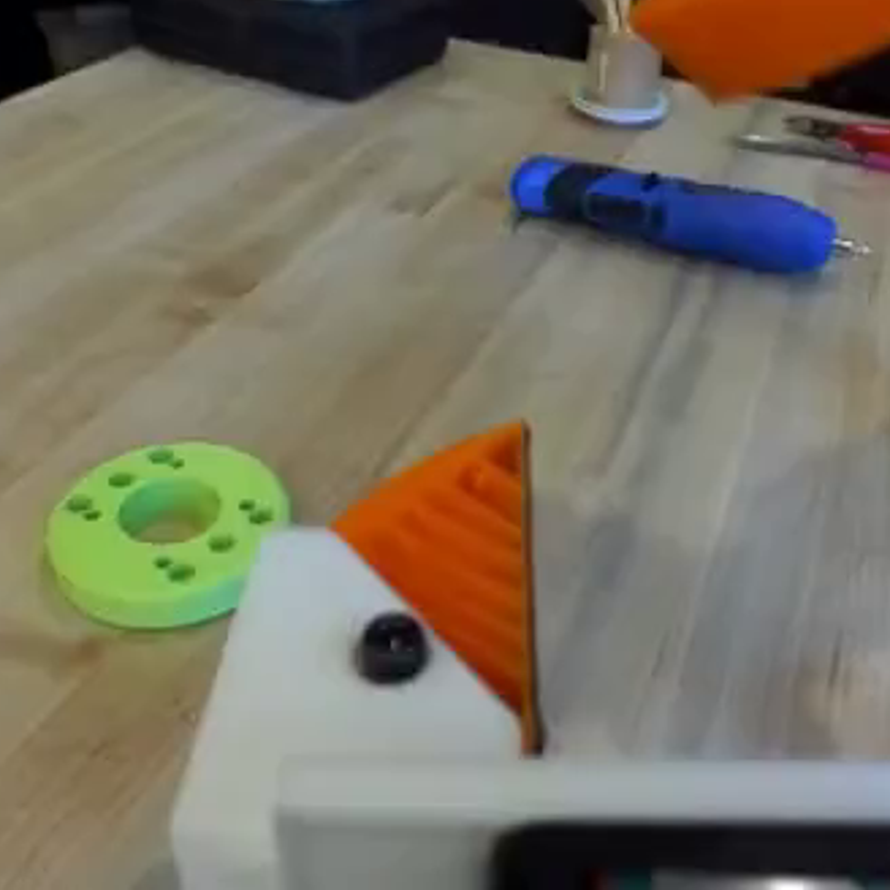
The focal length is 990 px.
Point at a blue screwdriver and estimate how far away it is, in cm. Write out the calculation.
Location: (752, 229)
Edges: (511, 181), (865, 252)
Span in pixels = √((865 - 511)² + (252 - 181)²) = 361 px
Physical span ≈ 23.7 cm
Distance = focal length × physical span / span in pixels = 990 × 23.7 / 361 = 65.0 cm
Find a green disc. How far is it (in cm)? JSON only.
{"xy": [156, 527], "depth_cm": 39.4}
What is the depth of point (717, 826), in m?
0.085
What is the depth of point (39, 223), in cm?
59.8
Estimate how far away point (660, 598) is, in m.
0.389
